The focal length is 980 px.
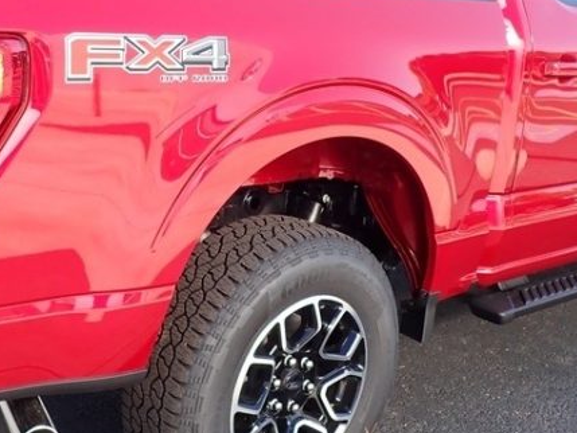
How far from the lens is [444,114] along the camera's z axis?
9.65 ft

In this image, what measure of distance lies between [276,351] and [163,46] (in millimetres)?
938

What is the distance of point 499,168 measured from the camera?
127 inches

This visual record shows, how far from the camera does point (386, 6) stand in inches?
108

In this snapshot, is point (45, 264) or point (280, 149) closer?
point (45, 264)

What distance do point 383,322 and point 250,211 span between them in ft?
1.83

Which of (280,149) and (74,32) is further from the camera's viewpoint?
(280,149)

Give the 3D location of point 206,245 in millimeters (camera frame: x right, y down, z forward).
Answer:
(-216, 75, 2575)

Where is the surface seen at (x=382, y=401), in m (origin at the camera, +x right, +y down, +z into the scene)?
(0.28, 0.55, 2.97)

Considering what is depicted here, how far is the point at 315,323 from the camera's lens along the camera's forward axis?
274cm

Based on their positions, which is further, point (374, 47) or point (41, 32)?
point (374, 47)

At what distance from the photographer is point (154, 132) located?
2178 millimetres

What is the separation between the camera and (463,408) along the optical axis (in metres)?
3.68

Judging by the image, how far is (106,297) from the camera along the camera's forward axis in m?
2.23

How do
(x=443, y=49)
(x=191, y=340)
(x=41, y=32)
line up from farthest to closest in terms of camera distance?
(x=443, y=49) → (x=191, y=340) → (x=41, y=32)

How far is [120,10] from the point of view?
6.81 ft

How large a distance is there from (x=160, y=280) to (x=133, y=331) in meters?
0.13

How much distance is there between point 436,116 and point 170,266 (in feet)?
3.32

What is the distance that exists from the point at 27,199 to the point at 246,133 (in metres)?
0.60

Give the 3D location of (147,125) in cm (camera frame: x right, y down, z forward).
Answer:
(-31, -20, 216)

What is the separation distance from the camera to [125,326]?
2.29 metres

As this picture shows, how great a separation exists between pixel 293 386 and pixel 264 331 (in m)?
0.25

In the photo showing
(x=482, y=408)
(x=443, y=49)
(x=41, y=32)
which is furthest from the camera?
(x=482, y=408)
